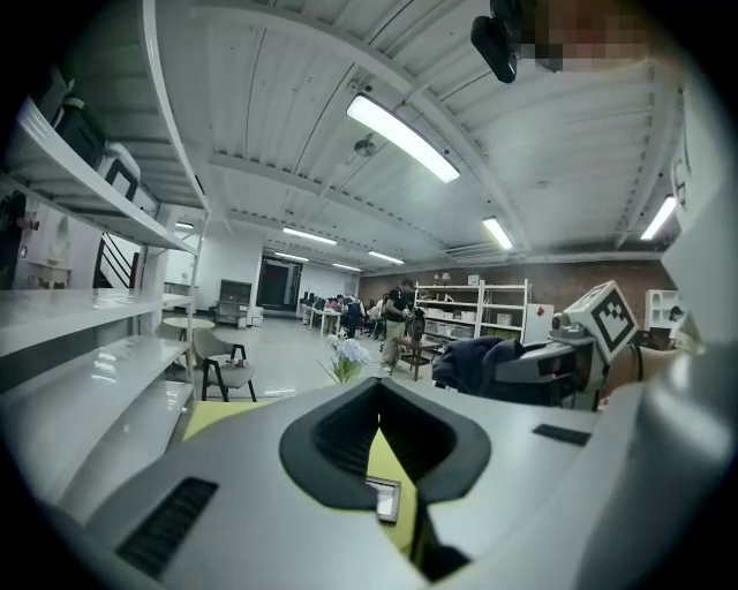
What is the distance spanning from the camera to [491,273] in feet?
13.068

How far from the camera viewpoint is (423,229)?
3.609 m

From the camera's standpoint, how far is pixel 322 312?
494.1 centimetres

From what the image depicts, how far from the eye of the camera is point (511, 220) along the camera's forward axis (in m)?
2.195

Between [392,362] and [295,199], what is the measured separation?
3525 mm

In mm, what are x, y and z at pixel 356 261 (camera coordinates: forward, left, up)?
(5399, 474, 1071)

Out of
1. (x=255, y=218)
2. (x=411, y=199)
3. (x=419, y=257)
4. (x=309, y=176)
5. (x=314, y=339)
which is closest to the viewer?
(x=309, y=176)

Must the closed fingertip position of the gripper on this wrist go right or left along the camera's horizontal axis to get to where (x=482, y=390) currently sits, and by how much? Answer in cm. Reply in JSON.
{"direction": "right", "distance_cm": 11.7}

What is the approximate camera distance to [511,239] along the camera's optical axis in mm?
3030

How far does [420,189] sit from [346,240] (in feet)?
9.571

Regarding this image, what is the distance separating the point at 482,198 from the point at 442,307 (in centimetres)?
318.5

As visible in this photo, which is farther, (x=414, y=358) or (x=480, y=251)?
(x=480, y=251)

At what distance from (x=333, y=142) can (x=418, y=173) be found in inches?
43.85

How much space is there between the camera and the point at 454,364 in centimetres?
19.5

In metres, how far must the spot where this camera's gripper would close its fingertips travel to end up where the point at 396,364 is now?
3.545

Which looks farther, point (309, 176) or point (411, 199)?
point (411, 199)

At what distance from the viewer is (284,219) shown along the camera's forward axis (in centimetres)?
370.2

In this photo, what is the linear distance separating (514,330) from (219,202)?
6.493 metres

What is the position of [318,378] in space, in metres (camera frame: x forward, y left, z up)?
(2.369, 0.784, -1.239)

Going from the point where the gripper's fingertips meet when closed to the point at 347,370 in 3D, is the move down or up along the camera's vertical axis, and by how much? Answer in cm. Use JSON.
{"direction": "down", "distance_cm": 19.5}

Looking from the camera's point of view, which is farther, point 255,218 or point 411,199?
point 255,218

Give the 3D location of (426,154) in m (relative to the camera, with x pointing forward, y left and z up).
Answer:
(1.261, -0.478, 1.242)

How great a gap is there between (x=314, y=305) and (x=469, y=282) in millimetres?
4425

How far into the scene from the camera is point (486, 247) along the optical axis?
3.605 meters

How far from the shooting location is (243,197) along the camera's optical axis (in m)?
2.693

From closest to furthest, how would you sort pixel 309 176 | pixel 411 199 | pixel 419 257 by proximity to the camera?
pixel 309 176 → pixel 411 199 → pixel 419 257

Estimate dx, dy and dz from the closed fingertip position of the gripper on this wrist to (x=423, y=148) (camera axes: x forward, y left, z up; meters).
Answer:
(1.080, -0.432, 1.306)
